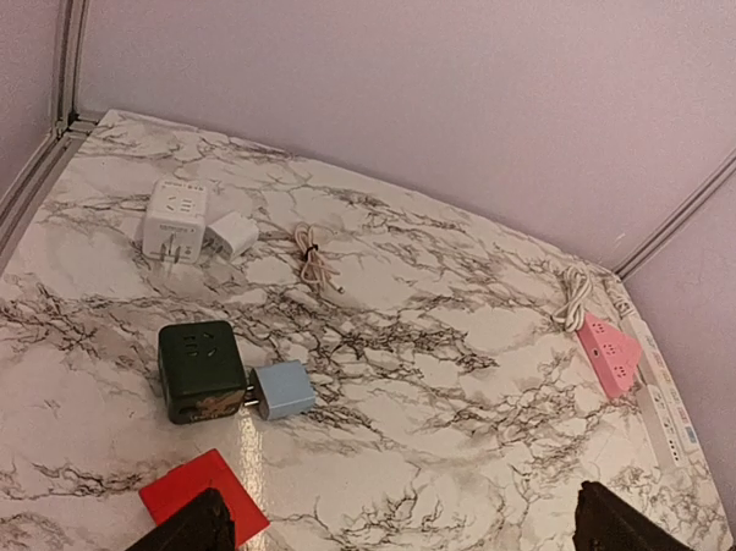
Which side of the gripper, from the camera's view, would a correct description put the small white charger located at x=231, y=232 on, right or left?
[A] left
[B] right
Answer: A
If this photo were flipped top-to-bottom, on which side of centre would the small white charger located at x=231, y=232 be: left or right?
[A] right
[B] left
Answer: B
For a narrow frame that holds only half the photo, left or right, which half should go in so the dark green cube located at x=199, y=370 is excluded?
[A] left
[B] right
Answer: B
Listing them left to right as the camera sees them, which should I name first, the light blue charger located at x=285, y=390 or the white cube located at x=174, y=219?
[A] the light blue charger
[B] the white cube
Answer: B
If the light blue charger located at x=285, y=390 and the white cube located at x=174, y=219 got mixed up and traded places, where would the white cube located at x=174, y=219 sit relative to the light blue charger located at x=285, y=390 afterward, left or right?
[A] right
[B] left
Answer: A
